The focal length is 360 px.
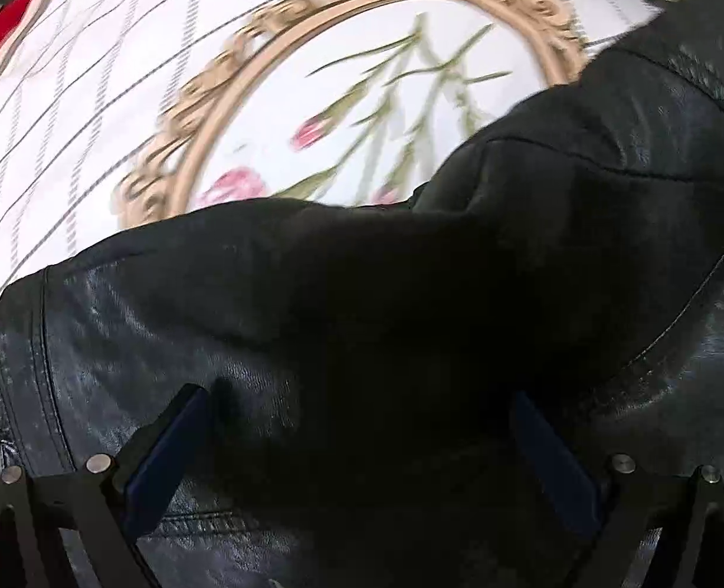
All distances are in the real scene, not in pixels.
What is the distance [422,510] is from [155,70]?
0.244 meters

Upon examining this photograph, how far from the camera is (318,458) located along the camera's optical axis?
10.4cm

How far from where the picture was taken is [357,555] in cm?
9.9

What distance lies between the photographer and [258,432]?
4.17 inches

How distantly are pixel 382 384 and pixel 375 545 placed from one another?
5.6 centimetres

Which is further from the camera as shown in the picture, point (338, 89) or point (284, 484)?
point (338, 89)

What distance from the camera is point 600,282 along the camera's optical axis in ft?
0.324

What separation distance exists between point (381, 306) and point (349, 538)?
7.7 cm

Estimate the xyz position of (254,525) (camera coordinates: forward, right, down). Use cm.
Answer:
(10.1, -3.5, 7.8)

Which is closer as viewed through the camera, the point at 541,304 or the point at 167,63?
the point at 541,304

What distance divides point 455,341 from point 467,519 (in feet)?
0.199

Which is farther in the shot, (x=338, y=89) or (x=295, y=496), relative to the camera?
(x=338, y=89)

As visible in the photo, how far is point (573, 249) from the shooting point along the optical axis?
100 millimetres

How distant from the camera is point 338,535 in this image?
0.329 ft

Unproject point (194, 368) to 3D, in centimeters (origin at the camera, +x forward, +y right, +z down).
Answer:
(11.0, -5.5, 2.5)

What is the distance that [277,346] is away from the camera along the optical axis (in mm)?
108

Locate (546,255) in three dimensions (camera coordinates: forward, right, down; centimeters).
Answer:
(10.2, 5.7, -1.1)

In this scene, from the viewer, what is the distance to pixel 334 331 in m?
0.107

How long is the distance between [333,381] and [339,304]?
0.076ft

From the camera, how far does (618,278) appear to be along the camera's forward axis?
0.321 feet
